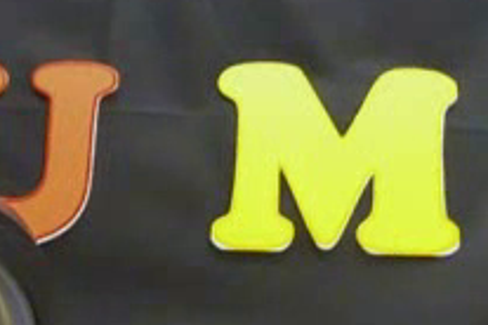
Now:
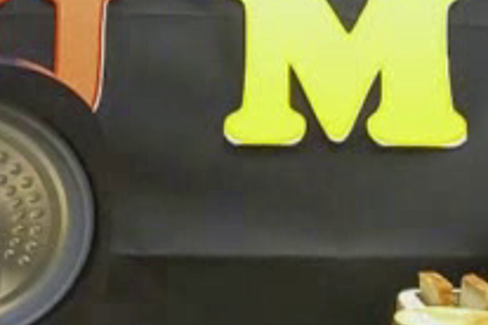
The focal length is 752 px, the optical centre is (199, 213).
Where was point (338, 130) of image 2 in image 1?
[327, 237]
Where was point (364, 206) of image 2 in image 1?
[350, 313]
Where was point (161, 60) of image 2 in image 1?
[151, 161]
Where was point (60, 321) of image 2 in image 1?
out of view
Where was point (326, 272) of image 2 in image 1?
out of view
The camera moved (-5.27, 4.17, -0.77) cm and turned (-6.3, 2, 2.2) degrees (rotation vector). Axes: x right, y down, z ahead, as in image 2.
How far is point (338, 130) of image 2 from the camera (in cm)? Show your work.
Same point in image 1: (327, 237)
Lens distortion: too large to triangulate
Depth by eye: about 97.8 cm
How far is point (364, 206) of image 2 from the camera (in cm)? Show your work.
Same point in image 1: (350, 313)
Lens distortion: too large to triangulate
Depth by eye: about 97.3 cm
